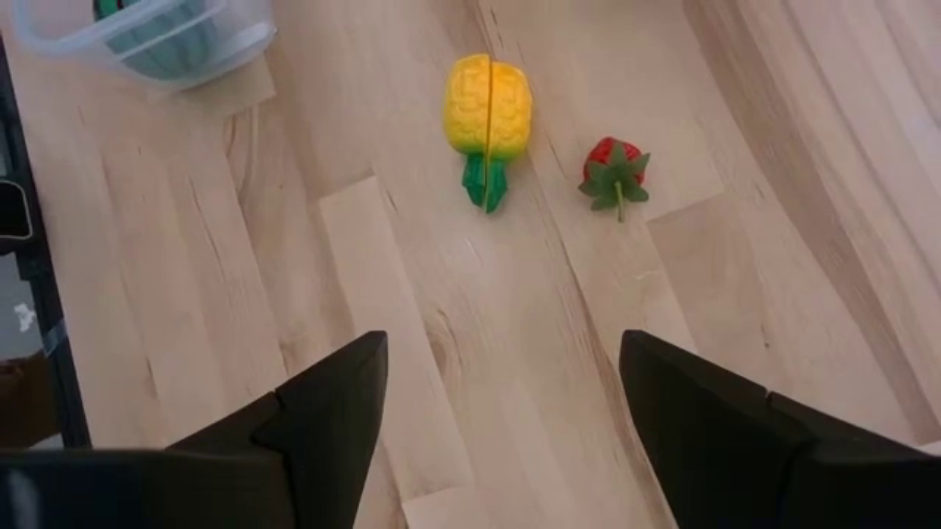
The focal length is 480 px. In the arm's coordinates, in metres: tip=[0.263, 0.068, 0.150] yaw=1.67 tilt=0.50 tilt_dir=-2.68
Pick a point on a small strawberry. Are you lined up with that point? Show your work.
Small strawberry: at (615, 163)
Spot straight below the gripper: (540, 331)
Error right in the image ~ 0.040 m
Error up in the image ~ 0.085 m
Image right, in the arm's axes = (cos(yaw), sin(yaw)) = (cos(1.67), sin(1.67)) = (-0.099, 0.995)
Image up, in the arm's axes = (-sin(yaw), cos(yaw)) = (-0.995, -0.099)
Move = error right * image right + error up * image up = 0.040 * (-0.099, 0.995) + 0.085 * (-0.995, -0.099) = (-0.089, 0.031) m
New position = tip + move = (0.263, 0.068) + (-0.089, 0.031) = (0.174, 0.099) m
Length of the move = sqrt((-0.089)**2 + 0.031**2) = 0.094 m
Lined up (within 0.02 m)? 0.094 >= 0.02, so no
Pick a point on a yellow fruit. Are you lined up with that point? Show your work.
Yellow fruit: at (488, 100)
Spot straight below the gripper: (540, 331)
Error right in the image ~ -0.023 m
Error up in the image ~ 0.118 m
Image right, in the arm's axes = (cos(yaw), sin(yaw)) = (cos(1.67), sin(1.67)) = (-0.099, 0.995)
Image up, in the arm's axes = (-sin(yaw), cos(yaw)) = (-0.995, -0.099)
Move = error right * image right + error up * image up = -0.023 * (-0.099, 0.995) + 0.118 * (-0.995, -0.099) = (-0.115, -0.035) m
New position = tip + move = (0.263, 0.068) + (-0.115, -0.035) = (0.148, 0.033) m
Length of the move = sqrt((-0.115)**2 + (-0.035)**2) = 0.120 m
Lined up (within 0.02 m)? 0.120 >= 0.02, so no
